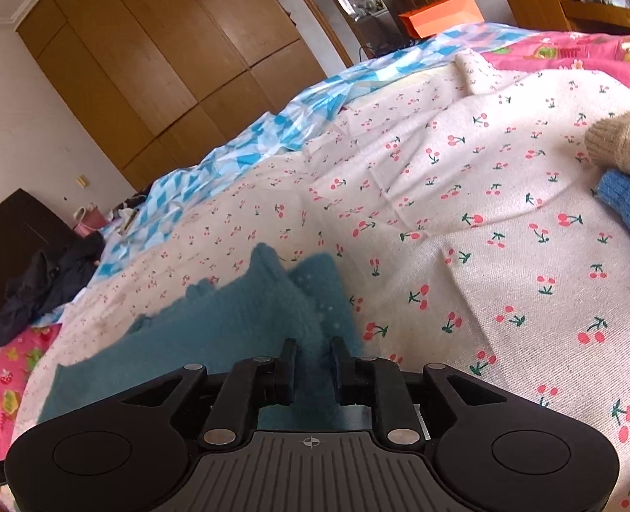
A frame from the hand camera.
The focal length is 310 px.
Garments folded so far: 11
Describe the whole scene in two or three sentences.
A black gripper reaches over a bed or similar surface covered with a white cherry-print sheet, where a folded piece of fabric lies. Other patterned fabrics are spread around the edges, and part of a knitted-looking item shows at the right. Brown wooden panels and a pale wall are visible in the background.
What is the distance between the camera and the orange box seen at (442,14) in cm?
67.0 cm
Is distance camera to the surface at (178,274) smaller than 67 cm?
Yes
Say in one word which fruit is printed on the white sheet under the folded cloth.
Cherries
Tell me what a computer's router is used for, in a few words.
Directing data between networks
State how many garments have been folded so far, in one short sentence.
So far, 11 garments have been folded.
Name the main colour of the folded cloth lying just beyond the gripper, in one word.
Blue
